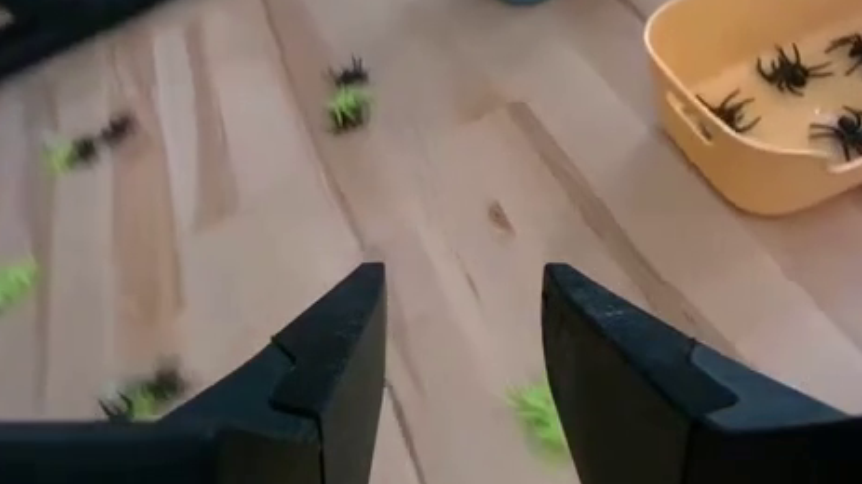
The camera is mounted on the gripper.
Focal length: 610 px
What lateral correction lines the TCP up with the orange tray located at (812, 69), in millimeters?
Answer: right: 186 millimeters
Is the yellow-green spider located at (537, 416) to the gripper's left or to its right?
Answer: right
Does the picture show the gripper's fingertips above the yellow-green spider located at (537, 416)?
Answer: yes
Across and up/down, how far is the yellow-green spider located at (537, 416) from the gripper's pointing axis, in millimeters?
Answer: right: 37 millimeters, down: 114 millimeters
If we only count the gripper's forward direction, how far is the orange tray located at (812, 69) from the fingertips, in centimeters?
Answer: approximately 20.7 centimeters
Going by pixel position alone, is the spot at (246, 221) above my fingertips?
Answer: yes
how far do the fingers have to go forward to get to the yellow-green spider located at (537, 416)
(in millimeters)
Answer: approximately 100 millimeters
